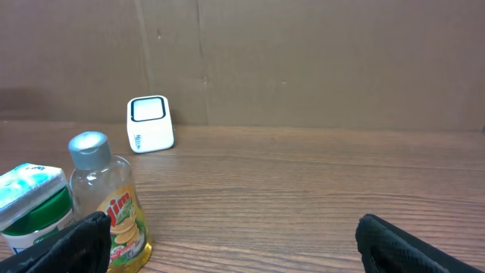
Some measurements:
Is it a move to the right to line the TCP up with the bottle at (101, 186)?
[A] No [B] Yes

[A] No

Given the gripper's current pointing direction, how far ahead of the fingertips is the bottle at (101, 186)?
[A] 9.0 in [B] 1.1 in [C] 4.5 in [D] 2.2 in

[C] 4.5 in

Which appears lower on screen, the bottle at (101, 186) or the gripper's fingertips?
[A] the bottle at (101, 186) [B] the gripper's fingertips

[B] the gripper's fingertips

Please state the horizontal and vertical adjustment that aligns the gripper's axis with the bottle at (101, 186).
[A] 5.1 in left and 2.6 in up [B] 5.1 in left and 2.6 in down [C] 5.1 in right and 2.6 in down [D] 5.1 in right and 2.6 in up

[B] 5.1 in left and 2.6 in down

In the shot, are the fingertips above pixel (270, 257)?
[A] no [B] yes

[B] yes

